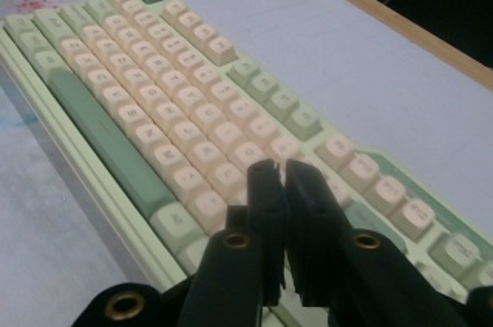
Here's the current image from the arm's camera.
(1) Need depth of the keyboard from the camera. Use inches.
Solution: about 7.9 inches
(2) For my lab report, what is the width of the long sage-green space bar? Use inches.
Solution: about 0.6 inches
